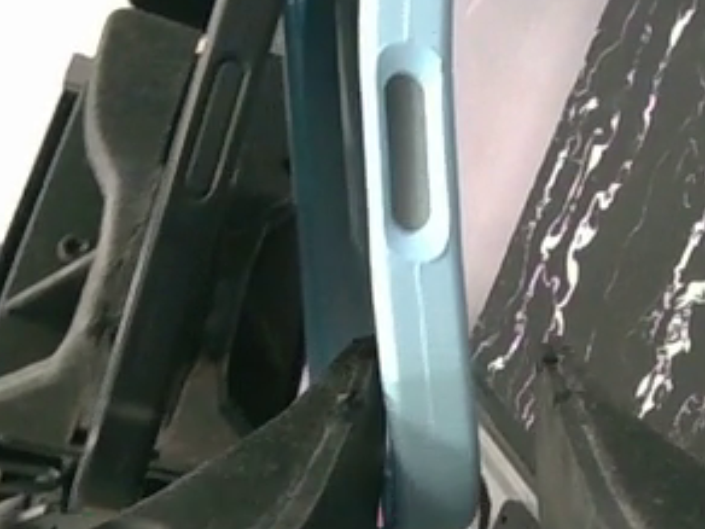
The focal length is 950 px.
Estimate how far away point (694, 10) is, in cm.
63.4
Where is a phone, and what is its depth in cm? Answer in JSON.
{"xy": [411, 88], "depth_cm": 12.2}
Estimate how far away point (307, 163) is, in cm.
16.2
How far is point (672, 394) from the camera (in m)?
0.55
